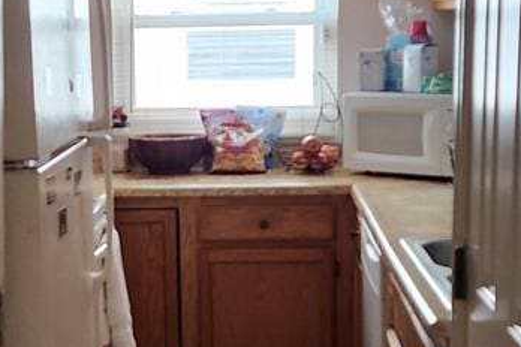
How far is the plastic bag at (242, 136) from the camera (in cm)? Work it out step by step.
Edges: (202, 127), (284, 127)
Actual size ≈ 32.7 cm
Size in the image = 284 − 202 = 82 px
Focal length ≈ 1230 px
Depth = focal length × actual size ÷ size in the image = 1230 × 32.7 ÷ 82 = 490.5 cm
